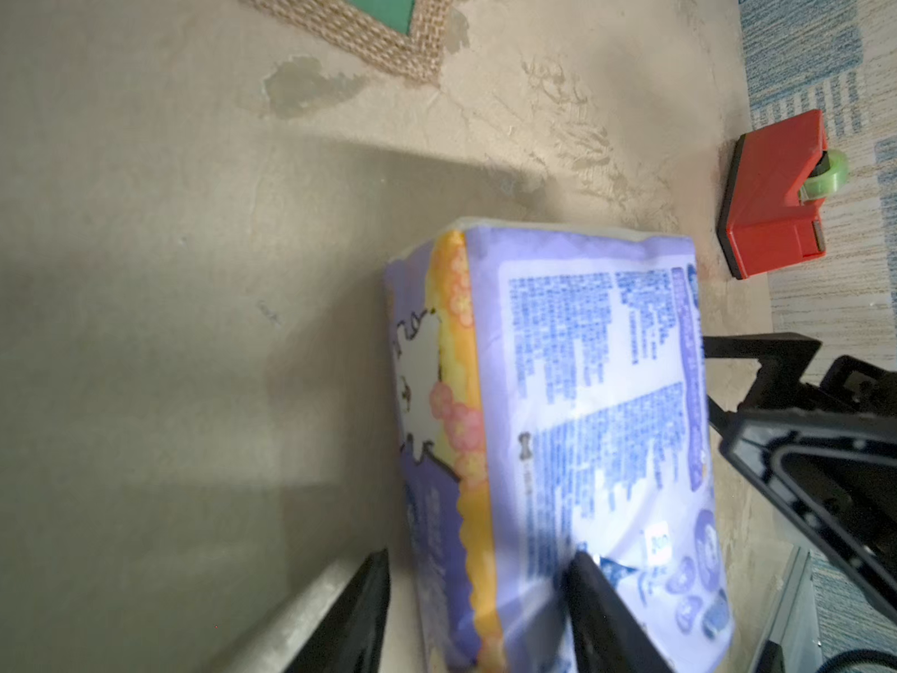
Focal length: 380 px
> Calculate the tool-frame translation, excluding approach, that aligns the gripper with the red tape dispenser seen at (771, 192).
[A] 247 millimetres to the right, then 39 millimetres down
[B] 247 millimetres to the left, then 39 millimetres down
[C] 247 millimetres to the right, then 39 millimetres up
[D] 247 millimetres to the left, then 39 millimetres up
C
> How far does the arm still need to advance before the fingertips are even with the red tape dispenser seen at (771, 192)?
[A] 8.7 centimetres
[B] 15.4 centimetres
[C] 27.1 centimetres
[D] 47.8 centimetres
C
